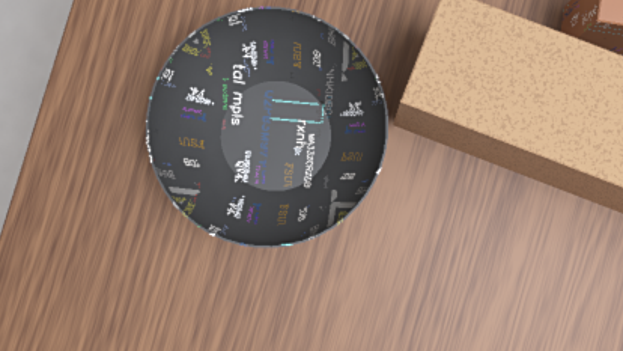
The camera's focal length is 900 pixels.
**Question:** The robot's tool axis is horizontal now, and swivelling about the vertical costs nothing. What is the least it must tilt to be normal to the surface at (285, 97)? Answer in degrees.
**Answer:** ~90°

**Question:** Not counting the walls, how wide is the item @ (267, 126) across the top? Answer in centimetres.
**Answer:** ~13.0 cm

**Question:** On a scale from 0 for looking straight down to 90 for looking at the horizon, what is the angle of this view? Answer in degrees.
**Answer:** ~4°

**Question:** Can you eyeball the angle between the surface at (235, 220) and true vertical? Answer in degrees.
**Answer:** ~33°

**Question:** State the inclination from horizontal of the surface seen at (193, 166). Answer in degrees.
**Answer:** ~52°

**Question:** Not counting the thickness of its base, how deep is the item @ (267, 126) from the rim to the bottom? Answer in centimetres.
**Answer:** ~5.1 cm

